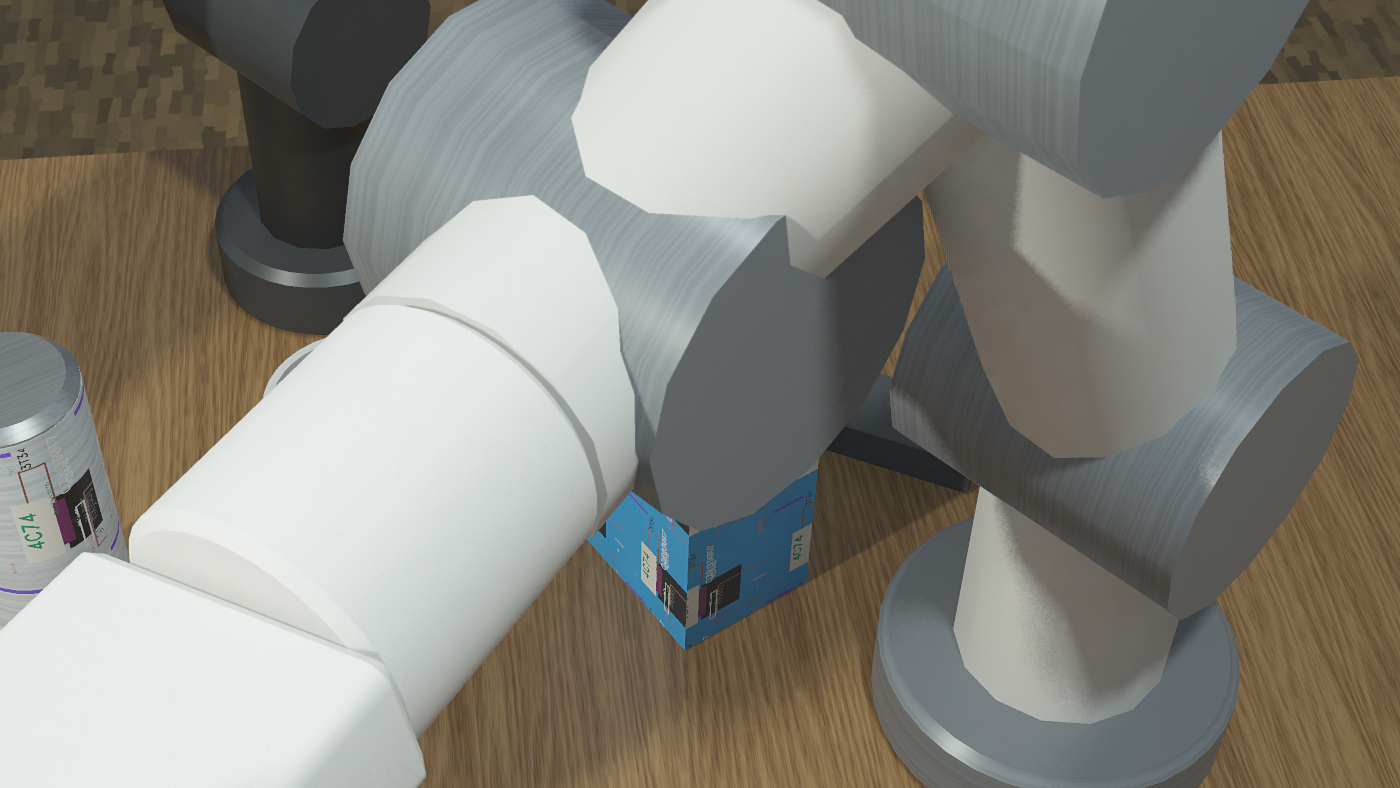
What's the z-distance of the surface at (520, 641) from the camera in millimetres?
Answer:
771mm
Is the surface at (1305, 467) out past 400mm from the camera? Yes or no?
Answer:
Yes
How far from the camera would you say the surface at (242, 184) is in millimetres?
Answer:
895mm
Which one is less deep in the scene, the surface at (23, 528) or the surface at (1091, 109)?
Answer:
The surface at (1091, 109)
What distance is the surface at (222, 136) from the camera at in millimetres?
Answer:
2331mm
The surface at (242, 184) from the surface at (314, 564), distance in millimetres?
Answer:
522mm
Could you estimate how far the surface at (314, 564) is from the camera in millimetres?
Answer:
403mm
